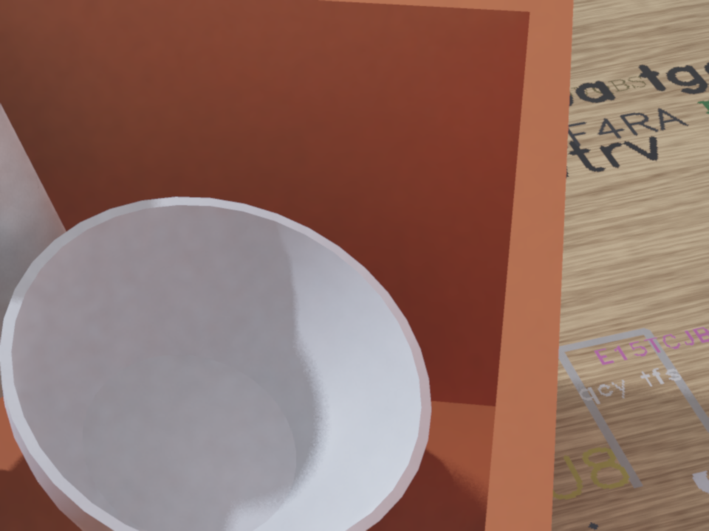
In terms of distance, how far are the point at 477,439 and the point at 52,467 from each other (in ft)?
0.68

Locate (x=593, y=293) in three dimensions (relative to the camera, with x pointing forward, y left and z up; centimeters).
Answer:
(59.3, -9.7, -1.2)

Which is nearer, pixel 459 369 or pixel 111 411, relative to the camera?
pixel 111 411

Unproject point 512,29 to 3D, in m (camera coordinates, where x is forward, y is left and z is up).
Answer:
(0.438, -0.047, 0.071)

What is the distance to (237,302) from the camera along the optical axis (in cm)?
44.6

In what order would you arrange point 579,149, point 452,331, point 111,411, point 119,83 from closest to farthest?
1. point 111,411
2. point 119,83
3. point 452,331
4. point 579,149

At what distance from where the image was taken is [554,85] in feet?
1.32

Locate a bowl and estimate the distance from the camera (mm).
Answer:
[211, 375], 444 mm

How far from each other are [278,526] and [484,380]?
5.57 inches

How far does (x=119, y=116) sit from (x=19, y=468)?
0.14 m

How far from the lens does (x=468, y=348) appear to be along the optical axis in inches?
20.62

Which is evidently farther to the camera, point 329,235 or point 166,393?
point 329,235

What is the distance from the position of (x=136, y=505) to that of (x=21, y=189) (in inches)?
3.86

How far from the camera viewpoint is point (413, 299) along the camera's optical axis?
51.2 centimetres

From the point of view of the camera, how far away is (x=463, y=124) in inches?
18.19

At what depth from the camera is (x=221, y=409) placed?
437 mm

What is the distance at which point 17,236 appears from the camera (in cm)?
42.3

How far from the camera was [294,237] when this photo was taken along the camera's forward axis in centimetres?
43.4
